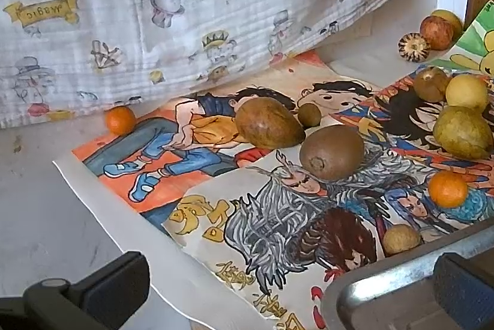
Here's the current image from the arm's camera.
- If a printed copy of the photo were rotated by 180 degrees twice, where would the brown kiwi located at [332, 152] be, left or right?
- right
- To slide the metal tray located at [385, 320] away from the centre of the photo, which side of it should you push on, left or right?
- left
- If this photo were flipped vertically, which side would the brown kiwi located at [332, 152] be on, left or right?
- right
- If the two vertical halves of the frame changed places, would the part of the metal tray located at [385, 320] be found to the right of the centre line?
- no
